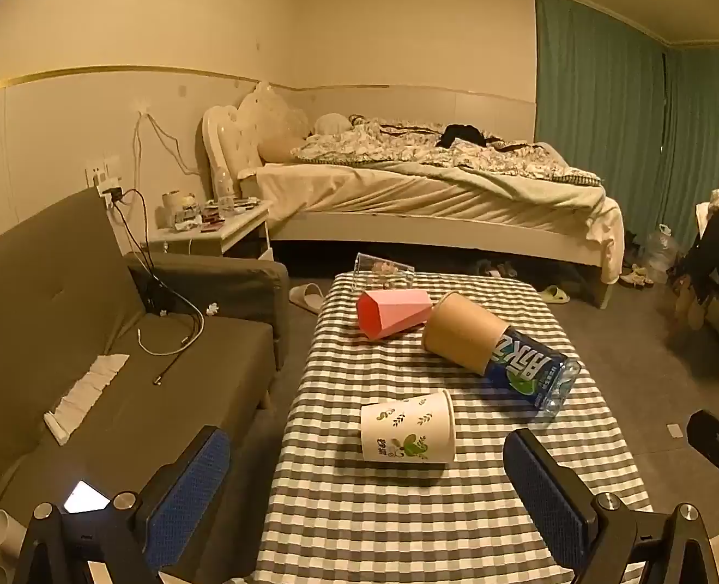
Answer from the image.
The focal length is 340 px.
### For this photo, is point (326, 287) or point (349, 387) closer to the camera? Format: JSON
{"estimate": "point (349, 387)"}

### Which is further off, point (338, 214) or point (479, 58)? Format: JSON
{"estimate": "point (479, 58)"}

### Which is closest to the camera between point (146, 238) and point (313, 506)? Format: JSON
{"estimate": "point (313, 506)"}

### Tell me if point (378, 430) is nearer to the camera than 15 cm. Format: JSON
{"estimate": false}

### How much is the distance from point (313, 506) to point (338, 214)? Report lengths in centimetres. Format: JSON
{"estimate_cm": 139.5}

